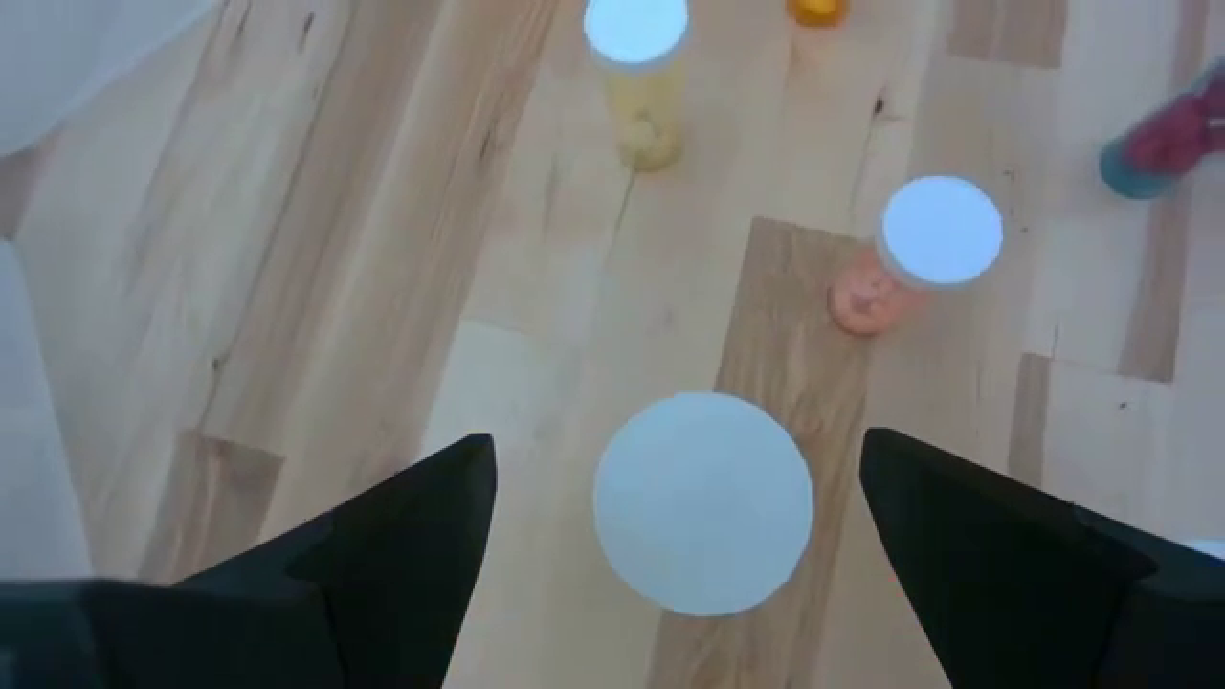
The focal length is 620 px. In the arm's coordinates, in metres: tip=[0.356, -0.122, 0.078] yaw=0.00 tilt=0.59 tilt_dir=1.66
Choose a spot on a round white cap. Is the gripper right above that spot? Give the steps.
Round white cap: at (703, 485)
Where the gripper would land: (672, 465)
Gap right in the image ≈ 0.006 m
Gap up in the image ≈ -0.004 m
Image right, in the arm's axes = (cos(yaw), sin(yaw)) = (cos(0.00), sin(0.00)) = (1.000, 0.000)
Image up, in the arm's axes = (-sin(yaw), cos(yaw)) = (0.000, 1.000)
Move = gap right × image right + gap up × image up = 0.006 × (1.000, 0.000) + (-0.004) × (0.000, 1.000) = (0.006, -0.004) m
Target = tip + move = (0.356, -0.122) + (0.006, -0.004) = (0.362, -0.126) m
Distance to move = √(0.006² + (-0.004)²) = 0.007 m
Lined up (within 0.02 m)? 0.007 < 0.02, so yes
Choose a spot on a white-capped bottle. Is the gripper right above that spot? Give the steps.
White-capped bottle: at (647, 134)
Where the gripper would land: (672, 465)
Gap right in the image ≈ -0.005 m
Gap up in the image ≈ 0.104 m
Image right, in the arm's axes = (cos(yaw), sin(yaw)) = (cos(0.00), sin(0.00)) = (1.000, 0.000)
Image up, in the arm's axes = (-sin(yaw), cos(yaw)) = (0.000, 1.000)
Move = gap right × image right + gap up × image up = -0.005 × (1.000, 0.000) + 0.104 × (0.000, 1.000) = (-0.005, 0.104) m
Target = tip + move = (0.356, -0.122) + (-0.005, 0.104) = (0.351, -0.018) m
Distance to move = √((-0.005)² + 0.104²) = 0.104 m
Lined up (within 0.02 m)? 0.104 ≥ 0.02, so no
